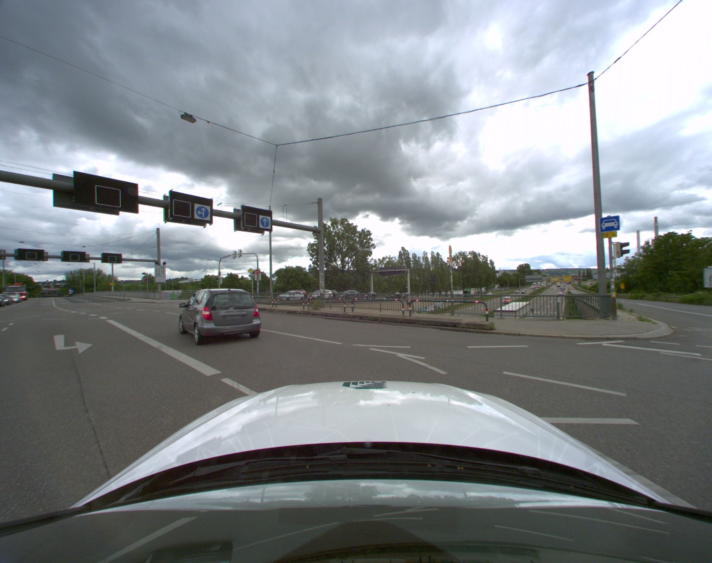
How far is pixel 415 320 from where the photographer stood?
34.6 feet

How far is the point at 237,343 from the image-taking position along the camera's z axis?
7.63 meters

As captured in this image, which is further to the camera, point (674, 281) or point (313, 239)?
point (313, 239)

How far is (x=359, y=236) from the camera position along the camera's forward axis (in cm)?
7089

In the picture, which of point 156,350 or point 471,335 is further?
point 471,335

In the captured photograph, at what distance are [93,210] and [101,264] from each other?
107 feet

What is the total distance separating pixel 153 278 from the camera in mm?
37322

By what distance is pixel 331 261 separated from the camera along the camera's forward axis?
2412 inches

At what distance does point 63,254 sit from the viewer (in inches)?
1252

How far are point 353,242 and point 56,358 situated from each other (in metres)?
59.4

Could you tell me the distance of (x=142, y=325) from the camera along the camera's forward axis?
12.3m

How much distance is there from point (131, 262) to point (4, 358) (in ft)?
121

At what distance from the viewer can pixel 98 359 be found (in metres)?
6.14

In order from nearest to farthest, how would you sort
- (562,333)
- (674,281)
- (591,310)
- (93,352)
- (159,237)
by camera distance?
(93,352) < (562,333) < (591,310) < (159,237) < (674,281)

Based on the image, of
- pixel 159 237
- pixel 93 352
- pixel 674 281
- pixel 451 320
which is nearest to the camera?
pixel 93 352

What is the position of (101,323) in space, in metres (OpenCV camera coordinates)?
(-13.28, 2.21, 13.65)

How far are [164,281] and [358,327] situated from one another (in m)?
39.9

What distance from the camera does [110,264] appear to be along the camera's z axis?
3493cm

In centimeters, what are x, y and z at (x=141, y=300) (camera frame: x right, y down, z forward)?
(-3471, 319, 4213)

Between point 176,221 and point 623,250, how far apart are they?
19429 millimetres

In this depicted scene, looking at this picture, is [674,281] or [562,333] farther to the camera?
[674,281]

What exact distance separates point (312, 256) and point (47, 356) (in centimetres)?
5685

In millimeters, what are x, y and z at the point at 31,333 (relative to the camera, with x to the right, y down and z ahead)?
(-13743, 2186, 11112)
